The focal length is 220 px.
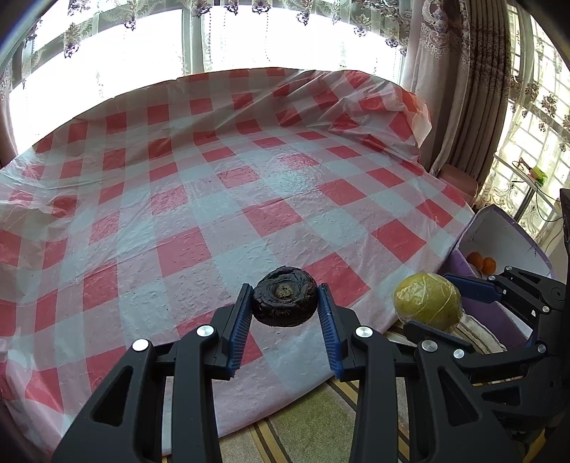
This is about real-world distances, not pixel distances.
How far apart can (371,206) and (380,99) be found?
0.288 meters

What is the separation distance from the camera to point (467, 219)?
280 mm

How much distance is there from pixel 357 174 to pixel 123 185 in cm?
43.1

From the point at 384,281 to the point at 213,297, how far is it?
6.44 inches

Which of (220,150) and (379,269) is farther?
(220,150)

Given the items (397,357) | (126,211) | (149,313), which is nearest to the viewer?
(397,357)

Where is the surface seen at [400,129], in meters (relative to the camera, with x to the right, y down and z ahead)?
(0.247, -0.230, 0.386)

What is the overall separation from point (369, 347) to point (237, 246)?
0.182 meters

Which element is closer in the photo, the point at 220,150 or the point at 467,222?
the point at 467,222

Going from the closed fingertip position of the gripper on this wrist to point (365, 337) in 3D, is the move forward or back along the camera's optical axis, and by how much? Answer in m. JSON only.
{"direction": "back", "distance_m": 0.057}

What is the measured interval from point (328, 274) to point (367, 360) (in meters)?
0.143

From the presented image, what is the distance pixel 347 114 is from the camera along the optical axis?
468 millimetres

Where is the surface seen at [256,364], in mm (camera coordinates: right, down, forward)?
(-22, 97, 144)

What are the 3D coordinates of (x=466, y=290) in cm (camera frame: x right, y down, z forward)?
(15.1, 4.6, 13.3)

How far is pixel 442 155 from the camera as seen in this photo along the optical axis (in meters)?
0.907

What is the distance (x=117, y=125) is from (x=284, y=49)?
56.7cm

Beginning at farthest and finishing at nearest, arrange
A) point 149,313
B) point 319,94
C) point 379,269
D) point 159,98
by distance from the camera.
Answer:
1. point 319,94
2. point 159,98
3. point 379,269
4. point 149,313

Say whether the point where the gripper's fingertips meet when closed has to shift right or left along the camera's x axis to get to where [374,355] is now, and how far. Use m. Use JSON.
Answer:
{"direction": "right", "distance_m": 0.031}

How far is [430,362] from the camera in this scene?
54 millimetres

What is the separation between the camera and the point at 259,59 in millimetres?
533

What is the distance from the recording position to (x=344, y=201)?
29.1cm

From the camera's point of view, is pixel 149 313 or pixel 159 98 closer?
pixel 149 313

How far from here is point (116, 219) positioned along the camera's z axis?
25.4cm

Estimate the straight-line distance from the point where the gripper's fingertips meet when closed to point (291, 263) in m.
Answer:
0.084

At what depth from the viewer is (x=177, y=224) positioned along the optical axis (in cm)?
24.9

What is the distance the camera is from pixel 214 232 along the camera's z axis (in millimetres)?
240

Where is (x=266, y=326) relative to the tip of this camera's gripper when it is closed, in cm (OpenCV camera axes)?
(-1.6, 3.8, 3.7)
